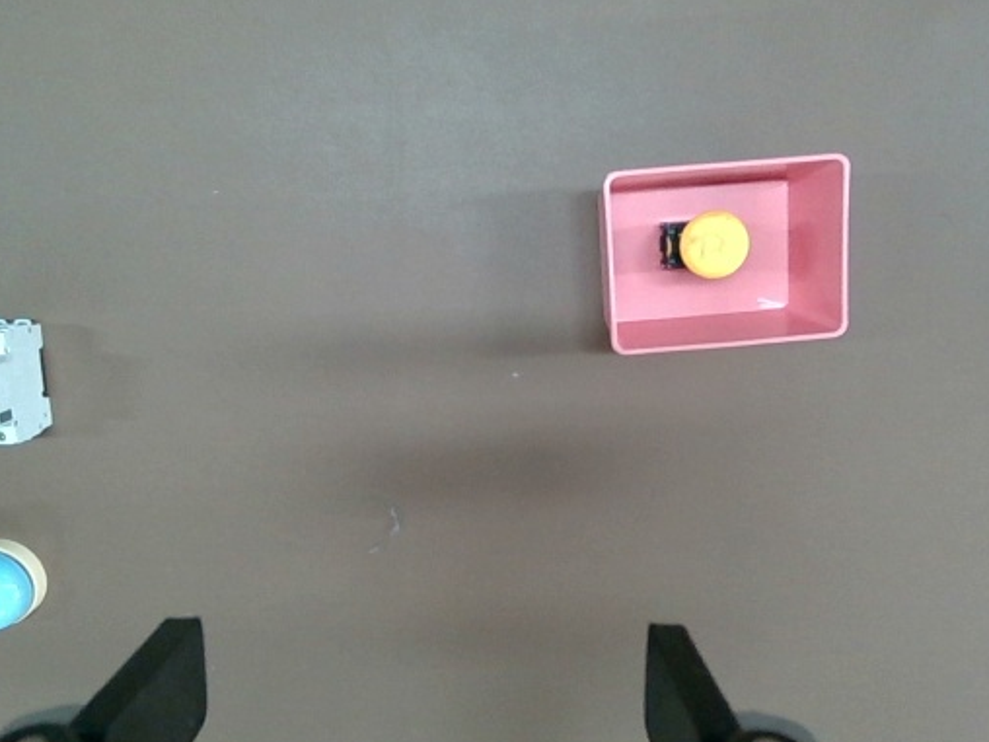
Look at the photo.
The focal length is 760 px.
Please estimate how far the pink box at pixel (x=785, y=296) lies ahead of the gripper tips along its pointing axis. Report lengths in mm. 363
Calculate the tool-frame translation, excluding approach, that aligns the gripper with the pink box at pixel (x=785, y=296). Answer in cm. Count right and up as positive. (+22.4, +6.8)
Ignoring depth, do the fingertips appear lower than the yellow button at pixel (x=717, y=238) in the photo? Yes.
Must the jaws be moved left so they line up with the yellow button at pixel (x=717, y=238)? No.
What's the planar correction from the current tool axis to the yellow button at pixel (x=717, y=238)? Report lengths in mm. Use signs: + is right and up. (+148, +103)
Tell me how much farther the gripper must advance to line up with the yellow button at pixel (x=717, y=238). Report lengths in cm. 27.9
